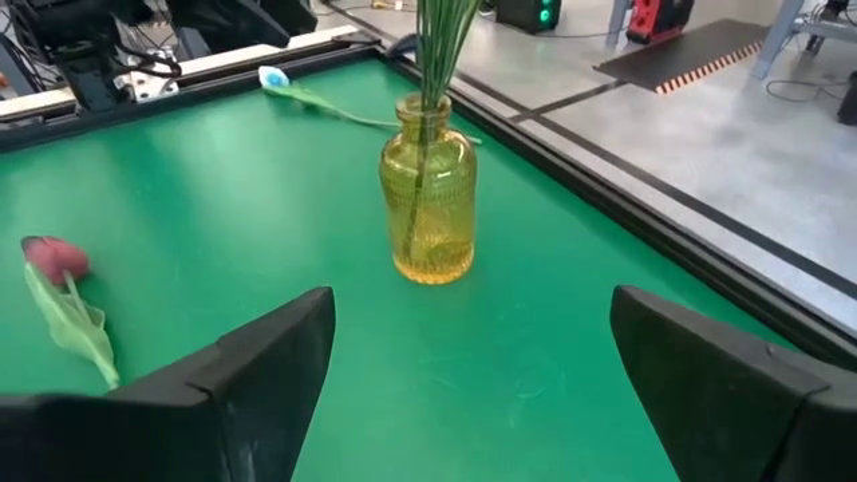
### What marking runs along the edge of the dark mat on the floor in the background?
Red and white stripes

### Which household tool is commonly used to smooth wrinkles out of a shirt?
An iron

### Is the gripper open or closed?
The gripper is open.

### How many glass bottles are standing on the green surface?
Just one

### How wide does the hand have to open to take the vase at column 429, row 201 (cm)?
around 5.7 centimetres

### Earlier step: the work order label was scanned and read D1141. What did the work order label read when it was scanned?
The work order label read D1141.

